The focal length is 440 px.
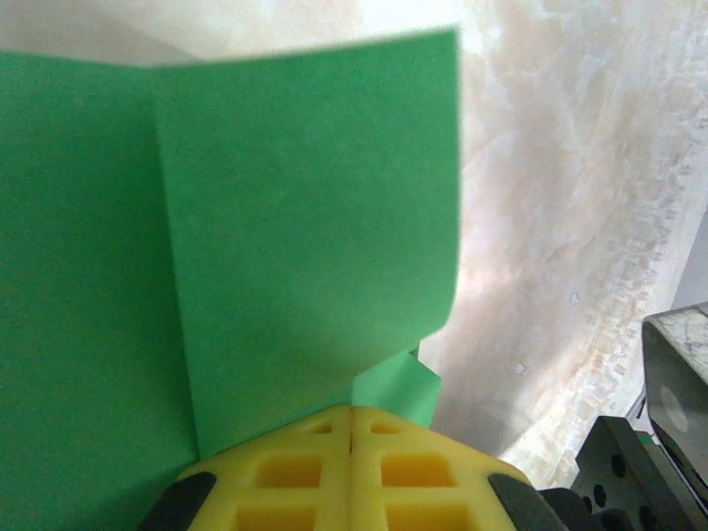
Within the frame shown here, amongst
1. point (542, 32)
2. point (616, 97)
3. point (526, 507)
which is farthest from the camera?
point (616, 97)

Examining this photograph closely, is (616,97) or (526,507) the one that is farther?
(616,97)

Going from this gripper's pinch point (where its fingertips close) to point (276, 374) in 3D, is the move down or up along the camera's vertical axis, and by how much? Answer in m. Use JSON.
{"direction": "up", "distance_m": 0.017}

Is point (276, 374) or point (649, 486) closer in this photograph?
point (276, 374)

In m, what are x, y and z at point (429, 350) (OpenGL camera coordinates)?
(0.021, -0.021, -0.112)

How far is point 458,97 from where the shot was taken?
0.290ft

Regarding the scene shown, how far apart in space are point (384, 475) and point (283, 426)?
0.81 inches

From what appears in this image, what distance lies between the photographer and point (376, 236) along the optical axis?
0.265 ft

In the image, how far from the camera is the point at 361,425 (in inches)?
3.17

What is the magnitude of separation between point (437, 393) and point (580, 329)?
5.71 inches

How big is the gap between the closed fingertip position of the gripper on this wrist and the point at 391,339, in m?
0.021

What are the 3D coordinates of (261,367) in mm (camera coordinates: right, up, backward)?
(-13, -16, -69)

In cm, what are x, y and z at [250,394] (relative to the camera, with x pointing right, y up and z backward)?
(-1.5, -2.0, -6.9)

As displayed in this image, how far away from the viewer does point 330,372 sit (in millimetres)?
82

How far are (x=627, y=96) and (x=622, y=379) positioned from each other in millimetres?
315

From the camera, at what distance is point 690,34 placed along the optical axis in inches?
8.45

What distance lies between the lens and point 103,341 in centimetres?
5.1

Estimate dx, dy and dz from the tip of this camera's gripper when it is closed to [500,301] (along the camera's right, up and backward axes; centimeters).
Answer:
(4.8, 2.4, -4.4)

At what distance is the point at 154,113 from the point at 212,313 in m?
0.027

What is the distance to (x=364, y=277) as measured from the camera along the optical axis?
0.082 metres

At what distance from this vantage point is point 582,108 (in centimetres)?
14.1

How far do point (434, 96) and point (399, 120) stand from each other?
0.011 metres

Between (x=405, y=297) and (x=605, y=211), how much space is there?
0.149m

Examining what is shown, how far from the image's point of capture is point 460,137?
3.70 inches

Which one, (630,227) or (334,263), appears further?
(630,227)

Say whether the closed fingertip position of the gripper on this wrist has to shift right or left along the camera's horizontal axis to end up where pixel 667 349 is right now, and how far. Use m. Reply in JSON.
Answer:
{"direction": "right", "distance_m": 0.066}

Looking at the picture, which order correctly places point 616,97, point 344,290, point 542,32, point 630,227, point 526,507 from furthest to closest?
point 630,227
point 616,97
point 542,32
point 344,290
point 526,507
